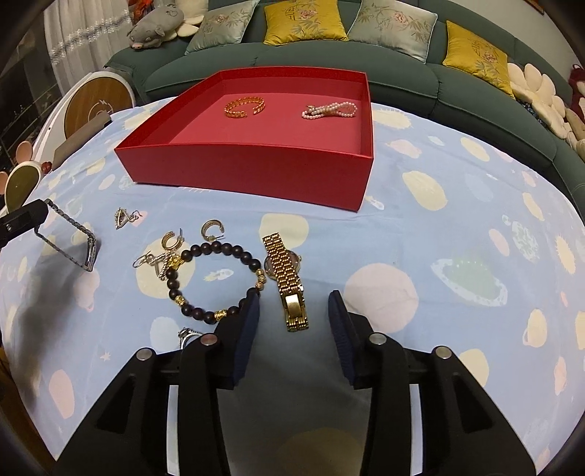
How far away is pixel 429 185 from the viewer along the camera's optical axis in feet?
0.584

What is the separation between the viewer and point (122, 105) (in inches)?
31.49

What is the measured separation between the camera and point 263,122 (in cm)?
25.2

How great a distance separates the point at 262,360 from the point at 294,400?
2.8 cm

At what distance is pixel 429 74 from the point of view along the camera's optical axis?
54.8 cm

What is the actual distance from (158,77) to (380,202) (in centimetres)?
129.2

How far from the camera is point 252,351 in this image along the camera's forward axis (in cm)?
11.1

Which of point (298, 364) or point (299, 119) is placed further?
point (299, 119)

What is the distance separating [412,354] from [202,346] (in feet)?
0.258

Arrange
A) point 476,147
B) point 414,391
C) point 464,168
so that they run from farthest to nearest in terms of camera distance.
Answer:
point 476,147, point 464,168, point 414,391

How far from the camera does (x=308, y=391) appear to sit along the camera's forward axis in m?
0.097

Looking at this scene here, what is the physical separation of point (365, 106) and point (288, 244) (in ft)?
0.615

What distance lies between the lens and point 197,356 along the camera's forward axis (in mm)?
65

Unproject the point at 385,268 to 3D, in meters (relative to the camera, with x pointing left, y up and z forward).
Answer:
(-0.060, -0.020, 0.135)

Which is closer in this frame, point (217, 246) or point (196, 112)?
point (217, 246)

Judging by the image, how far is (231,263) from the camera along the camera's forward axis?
0.144 metres

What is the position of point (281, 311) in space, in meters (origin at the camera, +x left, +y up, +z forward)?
(0.006, -0.042, 0.124)
